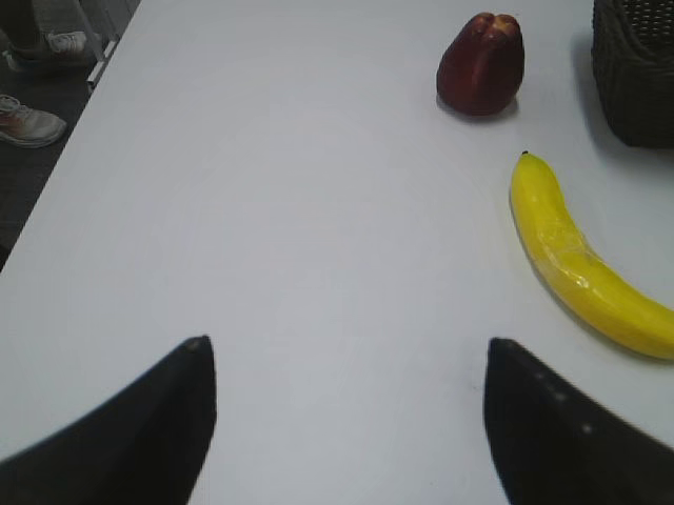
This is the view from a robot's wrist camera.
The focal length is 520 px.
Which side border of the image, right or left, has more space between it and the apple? left
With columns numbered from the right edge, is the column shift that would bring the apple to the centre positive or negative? positive
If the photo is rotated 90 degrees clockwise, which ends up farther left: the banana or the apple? the banana
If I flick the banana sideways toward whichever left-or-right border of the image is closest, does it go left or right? right
